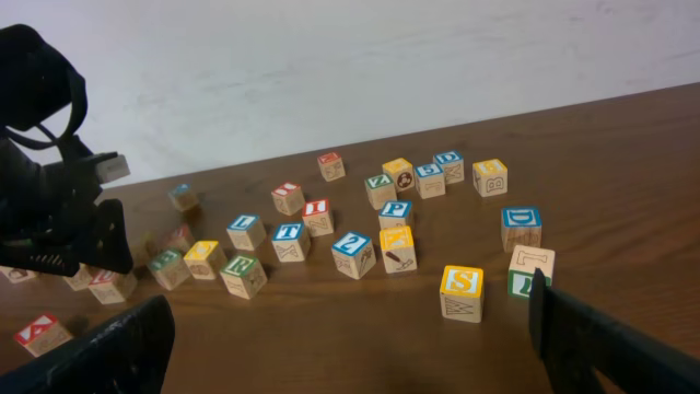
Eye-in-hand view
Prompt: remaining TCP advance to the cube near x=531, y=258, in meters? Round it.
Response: 0.16

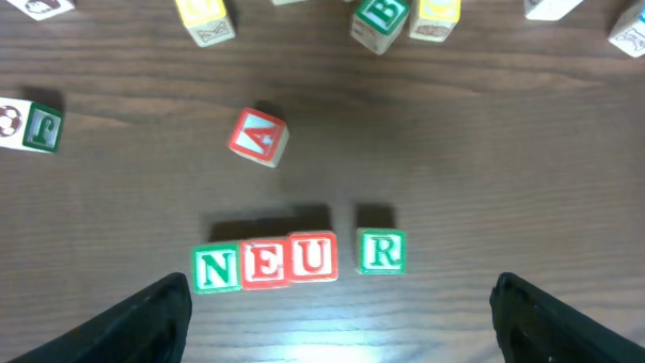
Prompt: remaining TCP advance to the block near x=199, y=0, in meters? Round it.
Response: 0.19

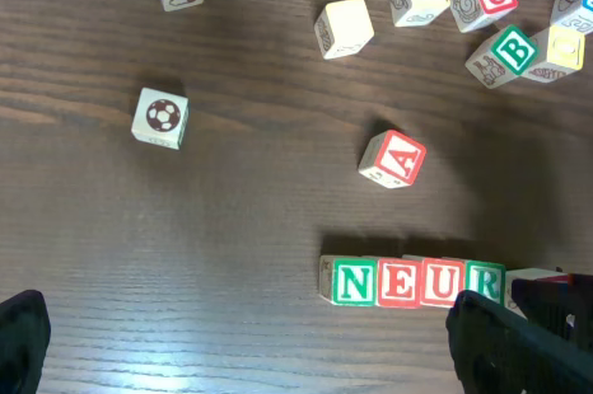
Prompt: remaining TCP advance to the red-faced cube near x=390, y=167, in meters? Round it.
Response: 0.18

